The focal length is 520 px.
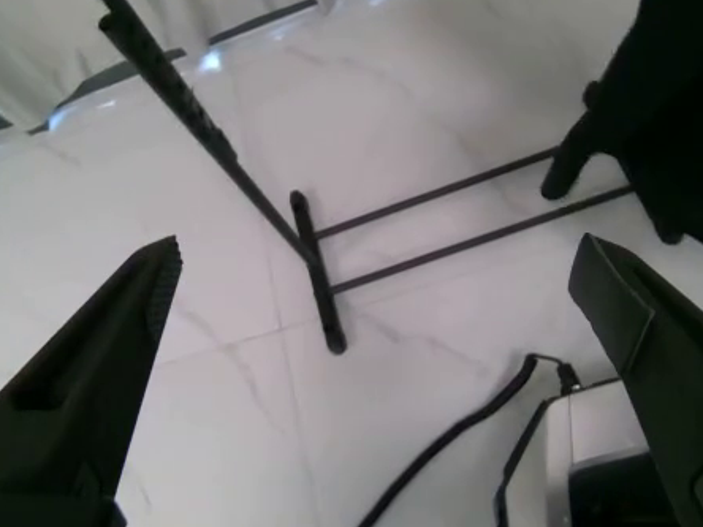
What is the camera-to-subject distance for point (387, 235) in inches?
47.16

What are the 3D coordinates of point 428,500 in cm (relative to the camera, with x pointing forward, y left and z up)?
(99.1, -14.8, -45.8)

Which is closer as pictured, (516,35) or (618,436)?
(618,436)

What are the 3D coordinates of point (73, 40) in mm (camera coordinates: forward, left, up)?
(1449, 796, 641)

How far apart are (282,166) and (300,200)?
0.139m

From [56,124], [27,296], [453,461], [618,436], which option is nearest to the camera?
[618,436]

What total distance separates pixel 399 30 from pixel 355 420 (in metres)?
1.019

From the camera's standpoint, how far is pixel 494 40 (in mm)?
1323

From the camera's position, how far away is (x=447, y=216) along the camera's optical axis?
3.880 feet

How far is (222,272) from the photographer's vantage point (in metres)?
1.250

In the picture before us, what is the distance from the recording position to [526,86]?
125.5cm

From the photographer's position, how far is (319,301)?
1.129m

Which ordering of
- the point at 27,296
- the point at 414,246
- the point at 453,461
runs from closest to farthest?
the point at 453,461 → the point at 414,246 → the point at 27,296

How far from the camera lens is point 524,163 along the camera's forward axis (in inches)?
46.23

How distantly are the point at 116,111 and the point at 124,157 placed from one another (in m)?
0.176

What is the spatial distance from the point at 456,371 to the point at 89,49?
1371 millimetres

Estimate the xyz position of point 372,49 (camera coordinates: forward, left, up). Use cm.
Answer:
(139.6, -5.8, 57.7)

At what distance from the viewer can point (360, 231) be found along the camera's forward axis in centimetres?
121.4

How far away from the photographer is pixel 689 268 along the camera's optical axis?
1.036 metres

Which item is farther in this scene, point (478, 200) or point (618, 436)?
point (478, 200)

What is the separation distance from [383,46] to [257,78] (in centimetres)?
36.2

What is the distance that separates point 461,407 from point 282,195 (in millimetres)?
659

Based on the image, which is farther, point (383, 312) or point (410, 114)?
point (410, 114)
